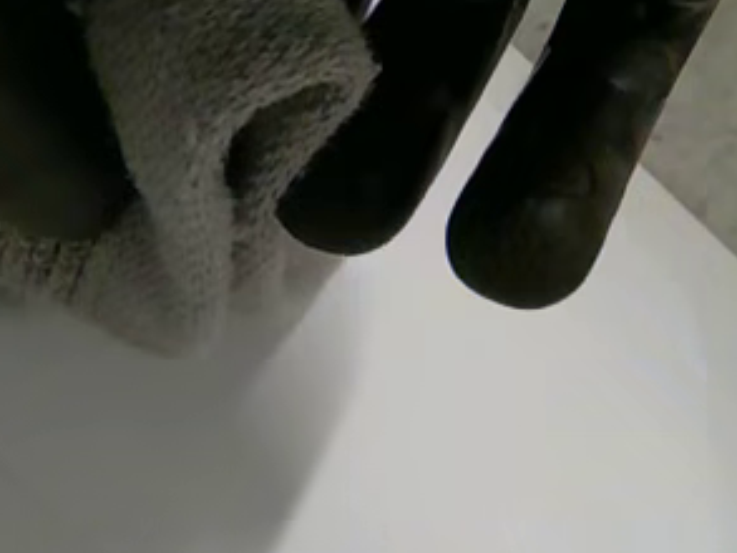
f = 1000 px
Prompt: please estimate depth for the spot at pixel (607, 493)
(in centimeters) Number only.
Response: 27.5

Prompt: please estimate depth for the spot at pixel (635, 189)
(in centimeters) Number only.
Response: 58.7

Prompt: please estimate depth for the spot at pixel (298, 320)
(in centimeters) Number only.
Response: 21.9

Prompt: please estimate depth for the spot at pixel (630, 257)
(in centimeters) Number only.
Response: 47.0

Prompt: please estimate depth for the spot at pixel (127, 509)
(in centimeters) Number only.
Response: 15.0

Prompt: please estimate depth for the spot at pixel (698, 245)
(in centimeters) Number only.
Response: 60.2

